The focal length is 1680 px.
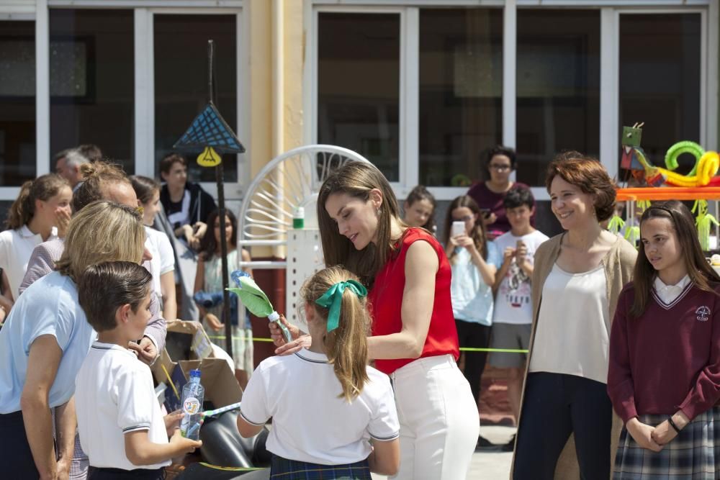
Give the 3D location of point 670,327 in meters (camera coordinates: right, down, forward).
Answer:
(1.20, 0.34, 6.49)

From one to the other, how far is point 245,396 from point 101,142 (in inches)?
380

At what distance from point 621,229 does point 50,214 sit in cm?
389

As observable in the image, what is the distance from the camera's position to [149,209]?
9168 mm

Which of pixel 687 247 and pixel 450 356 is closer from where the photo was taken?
pixel 450 356

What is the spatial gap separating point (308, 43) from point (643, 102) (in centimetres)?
297

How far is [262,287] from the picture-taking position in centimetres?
1263

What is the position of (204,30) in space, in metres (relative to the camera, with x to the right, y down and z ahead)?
(-1.33, -1.79, 14.36)

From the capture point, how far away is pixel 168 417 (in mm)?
5441

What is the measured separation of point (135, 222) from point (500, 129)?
29.5 feet

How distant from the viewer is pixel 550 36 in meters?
14.4

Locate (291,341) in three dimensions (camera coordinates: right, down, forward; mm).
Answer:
(-215, 317, 5243)

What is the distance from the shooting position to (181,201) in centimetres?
1285

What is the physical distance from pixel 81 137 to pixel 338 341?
32.7 feet

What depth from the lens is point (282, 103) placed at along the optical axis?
13451 millimetres

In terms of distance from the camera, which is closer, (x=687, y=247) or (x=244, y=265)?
(x=687, y=247)

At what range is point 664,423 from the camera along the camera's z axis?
642cm

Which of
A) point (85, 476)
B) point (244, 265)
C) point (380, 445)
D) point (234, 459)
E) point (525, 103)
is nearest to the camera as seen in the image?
point (380, 445)

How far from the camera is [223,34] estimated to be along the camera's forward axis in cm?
1435

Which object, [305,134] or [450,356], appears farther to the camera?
[305,134]

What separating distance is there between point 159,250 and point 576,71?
274 inches

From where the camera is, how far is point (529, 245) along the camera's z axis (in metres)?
11.6

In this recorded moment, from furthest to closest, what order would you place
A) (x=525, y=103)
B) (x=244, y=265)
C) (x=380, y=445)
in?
1. (x=525, y=103)
2. (x=244, y=265)
3. (x=380, y=445)
